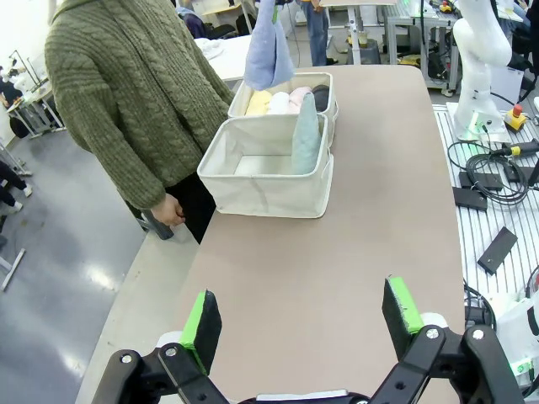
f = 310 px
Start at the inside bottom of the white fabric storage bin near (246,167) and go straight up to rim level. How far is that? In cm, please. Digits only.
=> 12.9
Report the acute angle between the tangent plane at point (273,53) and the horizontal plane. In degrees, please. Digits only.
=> 86
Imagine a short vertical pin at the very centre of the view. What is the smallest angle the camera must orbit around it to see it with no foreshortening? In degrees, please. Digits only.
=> 48
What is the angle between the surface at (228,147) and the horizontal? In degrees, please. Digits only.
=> 85
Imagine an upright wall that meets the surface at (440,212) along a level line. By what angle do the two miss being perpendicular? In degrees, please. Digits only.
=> 0
